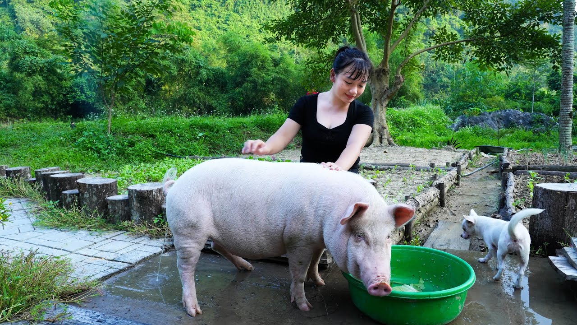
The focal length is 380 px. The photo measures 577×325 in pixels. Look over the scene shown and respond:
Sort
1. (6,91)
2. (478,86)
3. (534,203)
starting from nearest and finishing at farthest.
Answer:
(534,203) → (6,91) → (478,86)

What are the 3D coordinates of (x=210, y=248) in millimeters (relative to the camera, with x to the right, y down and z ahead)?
(-720, 799, 3504)

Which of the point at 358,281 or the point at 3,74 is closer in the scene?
the point at 358,281

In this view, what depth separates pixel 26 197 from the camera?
548cm

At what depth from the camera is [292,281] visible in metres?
2.46

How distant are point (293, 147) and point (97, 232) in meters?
9.12

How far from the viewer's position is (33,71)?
18.1m

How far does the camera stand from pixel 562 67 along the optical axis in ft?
28.2

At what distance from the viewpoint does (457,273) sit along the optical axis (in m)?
2.52

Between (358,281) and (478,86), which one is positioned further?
(478,86)

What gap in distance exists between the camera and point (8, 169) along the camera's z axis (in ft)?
19.4

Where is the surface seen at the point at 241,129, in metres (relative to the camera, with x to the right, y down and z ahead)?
(-1.65, -1.16, 13.40)

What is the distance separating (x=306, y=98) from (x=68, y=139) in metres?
9.08

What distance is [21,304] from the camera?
2270 millimetres

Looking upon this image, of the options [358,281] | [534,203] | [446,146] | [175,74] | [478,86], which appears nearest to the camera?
[358,281]

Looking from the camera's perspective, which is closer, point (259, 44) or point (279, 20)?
point (279, 20)

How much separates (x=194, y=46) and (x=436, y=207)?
2765 centimetres

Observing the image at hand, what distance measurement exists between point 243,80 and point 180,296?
20655 millimetres

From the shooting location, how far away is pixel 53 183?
4.71m

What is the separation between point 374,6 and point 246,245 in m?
11.7

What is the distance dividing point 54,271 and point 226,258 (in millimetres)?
1301

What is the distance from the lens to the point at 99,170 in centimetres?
782

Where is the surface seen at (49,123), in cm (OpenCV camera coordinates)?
(-917, -150, 1454)
